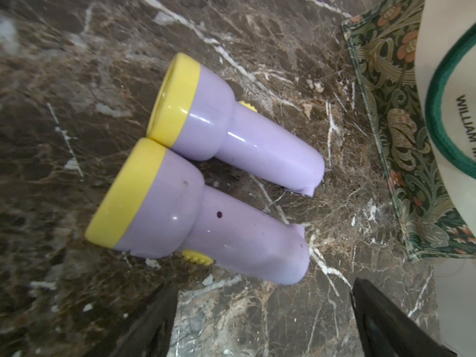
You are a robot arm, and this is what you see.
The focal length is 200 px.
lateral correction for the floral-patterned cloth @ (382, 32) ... Right.
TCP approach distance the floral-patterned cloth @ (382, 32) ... 9.1 in.
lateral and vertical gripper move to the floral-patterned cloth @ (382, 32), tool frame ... 5.7 in right and 5.0 in up.
